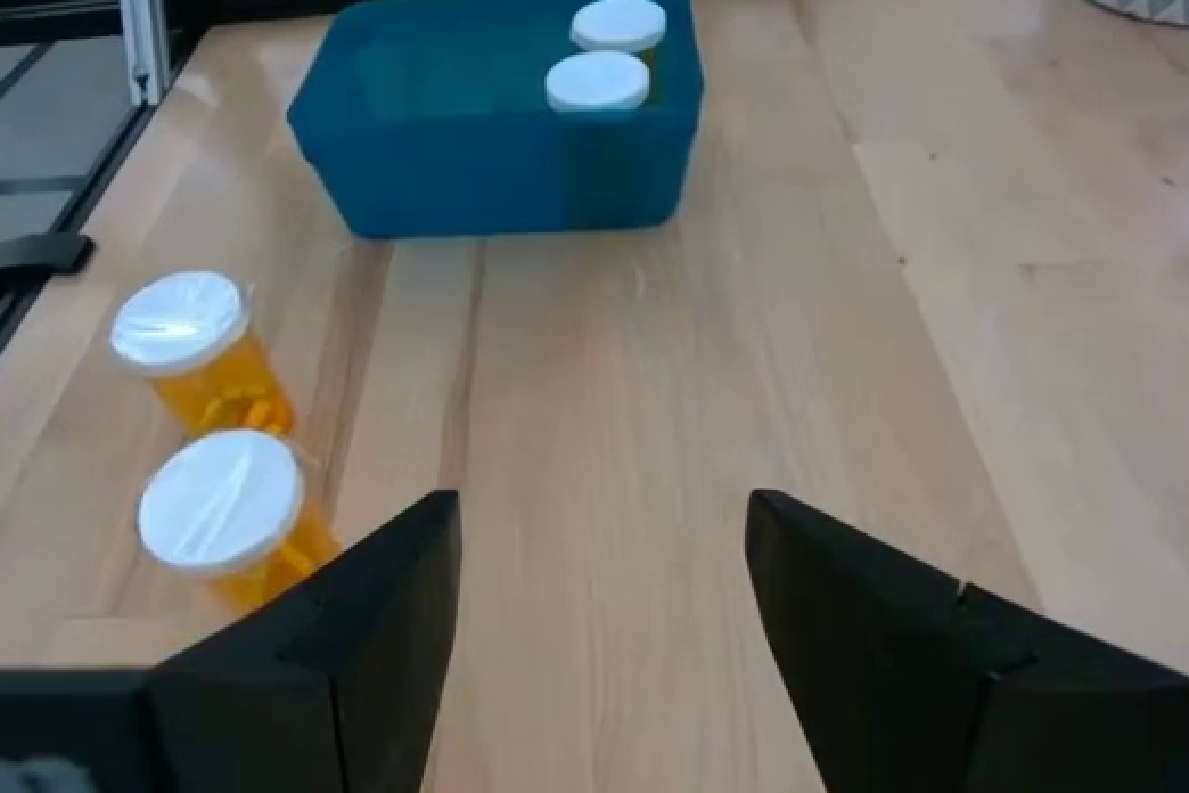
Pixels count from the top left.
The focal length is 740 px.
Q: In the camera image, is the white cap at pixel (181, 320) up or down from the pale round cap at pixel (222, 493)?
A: Up.
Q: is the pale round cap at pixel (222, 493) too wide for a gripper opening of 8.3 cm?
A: No.
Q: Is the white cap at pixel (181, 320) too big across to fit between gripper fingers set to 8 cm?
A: No.
